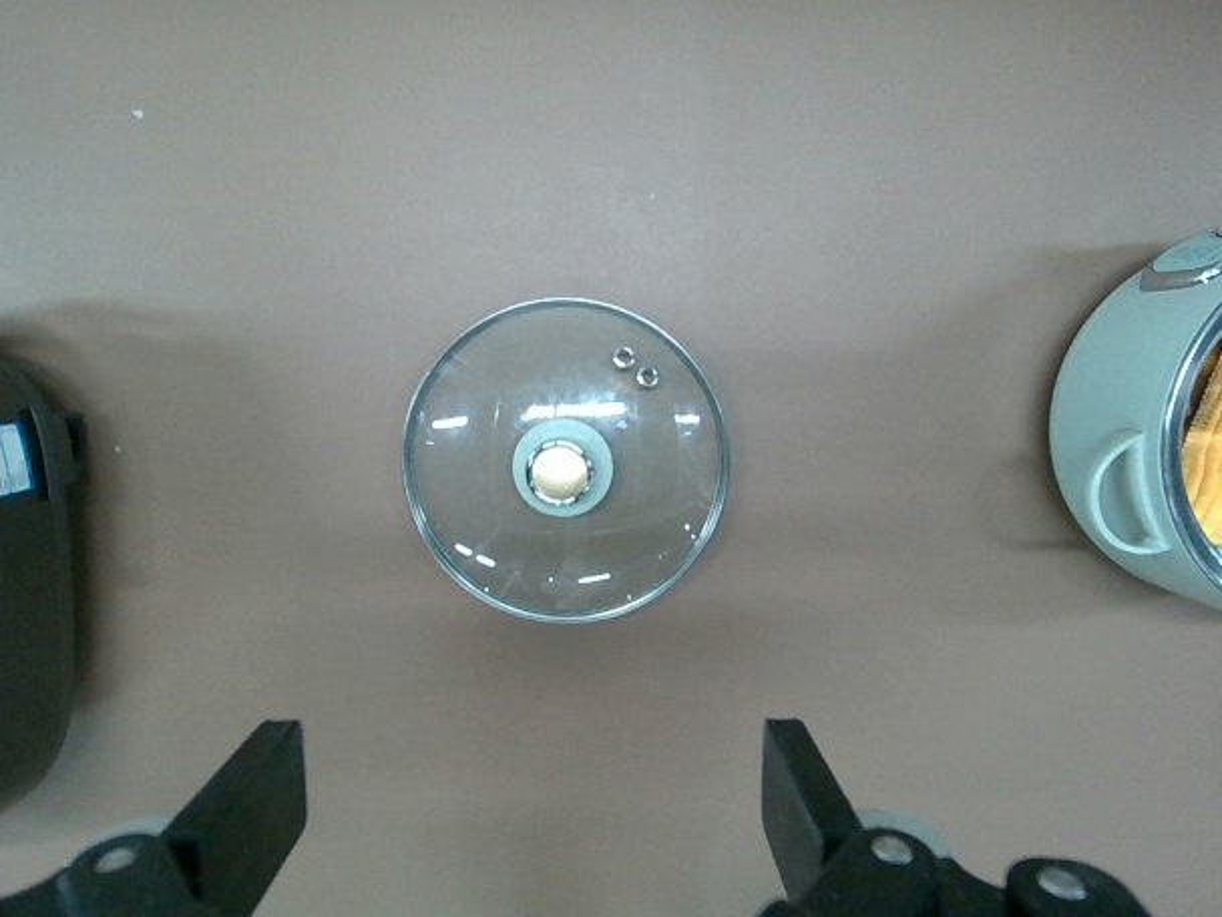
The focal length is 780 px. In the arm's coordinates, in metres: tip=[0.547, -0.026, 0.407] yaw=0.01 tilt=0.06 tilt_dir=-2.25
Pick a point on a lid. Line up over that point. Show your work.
Lid: at (565, 459)
Going straight down, the gripper lands at: (593, 457)
Gap right in the image ≈ -0.018 m
Gap up in the image ≈ 0.001 m
Image right, in the arm's axes = (cos(yaw), sin(yaw)) = (cos(0.01), sin(0.01)) = (1.000, 0.010)
Image up, in the arm's axes = (-sin(yaw), cos(yaw)) = (-0.010, 1.000)
Move = gap right × image right + gap up × image up = -0.018 × (1.000, 0.010) + 0.001 × (-0.010, 1.000) = (-0.018, 0.001) m
Target = tip + move = (0.547, -0.026) + (-0.018, 0.001) = (0.529, -0.025) m
Distance to move = √((-0.018)² + 0.001²) = 0.018 m
Lined up before moving (within 0.02 m)? 0.018 < 0.02, so yes
